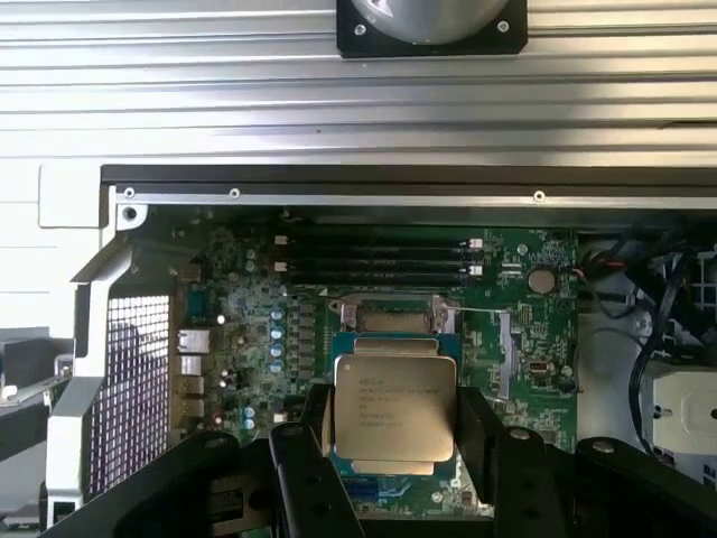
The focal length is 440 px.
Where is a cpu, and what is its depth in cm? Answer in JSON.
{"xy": [394, 407], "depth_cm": 13.7}
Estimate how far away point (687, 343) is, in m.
0.298
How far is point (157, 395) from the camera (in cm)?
29.4
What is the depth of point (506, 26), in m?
0.369
